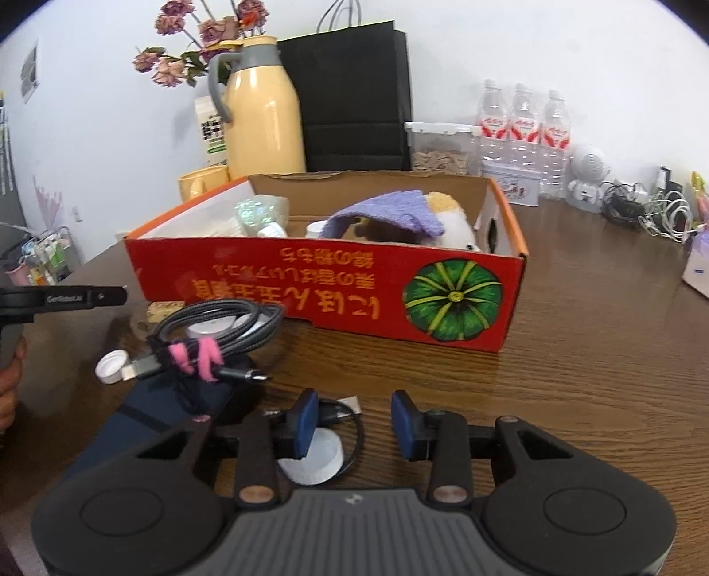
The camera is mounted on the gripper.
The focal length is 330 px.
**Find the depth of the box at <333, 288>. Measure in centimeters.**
I'd estimate 21.0 cm.

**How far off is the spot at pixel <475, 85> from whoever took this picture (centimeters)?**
49.7 cm from the camera.

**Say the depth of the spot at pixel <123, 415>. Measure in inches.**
I'd estimate 5.4 in.

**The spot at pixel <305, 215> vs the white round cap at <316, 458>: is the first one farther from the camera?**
Yes

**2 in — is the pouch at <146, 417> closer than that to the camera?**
No

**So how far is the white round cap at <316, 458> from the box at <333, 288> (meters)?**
I'd say 0.108 m.

